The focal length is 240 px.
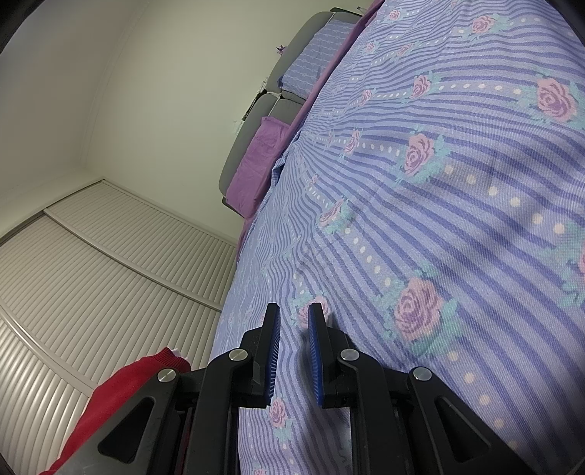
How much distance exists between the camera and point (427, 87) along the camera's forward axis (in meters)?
0.155

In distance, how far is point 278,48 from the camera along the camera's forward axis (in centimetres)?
181.2

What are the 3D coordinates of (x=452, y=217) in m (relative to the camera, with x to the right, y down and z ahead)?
(0.087, -0.012, 0.107)

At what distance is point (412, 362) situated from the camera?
97mm

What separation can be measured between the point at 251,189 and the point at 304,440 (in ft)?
5.744

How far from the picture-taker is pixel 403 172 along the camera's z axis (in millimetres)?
158

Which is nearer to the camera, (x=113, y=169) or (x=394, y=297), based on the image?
(x=394, y=297)

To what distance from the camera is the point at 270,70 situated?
6.233ft

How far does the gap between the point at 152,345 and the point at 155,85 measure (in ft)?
8.011

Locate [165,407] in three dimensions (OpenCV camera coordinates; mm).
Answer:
(-38, 49, 48)

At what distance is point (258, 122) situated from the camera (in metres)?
1.861

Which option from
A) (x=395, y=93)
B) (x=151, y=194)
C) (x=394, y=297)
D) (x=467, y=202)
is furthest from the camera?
(x=151, y=194)

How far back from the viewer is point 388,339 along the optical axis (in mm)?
120

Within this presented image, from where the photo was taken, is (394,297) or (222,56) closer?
(394,297)

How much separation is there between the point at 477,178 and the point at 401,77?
0.195m

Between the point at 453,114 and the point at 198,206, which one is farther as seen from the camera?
the point at 198,206

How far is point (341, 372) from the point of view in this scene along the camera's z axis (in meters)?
0.073

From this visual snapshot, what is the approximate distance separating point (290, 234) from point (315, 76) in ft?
5.947

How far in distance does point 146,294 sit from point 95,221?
0.919 meters

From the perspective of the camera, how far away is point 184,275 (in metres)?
1.559

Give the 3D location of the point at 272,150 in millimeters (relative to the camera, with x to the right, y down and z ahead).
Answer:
(-152, -673, 1748)

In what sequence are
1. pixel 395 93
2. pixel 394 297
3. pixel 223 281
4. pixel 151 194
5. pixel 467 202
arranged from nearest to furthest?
pixel 467 202 < pixel 394 297 < pixel 395 93 < pixel 223 281 < pixel 151 194

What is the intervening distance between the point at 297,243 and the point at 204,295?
4.526 feet
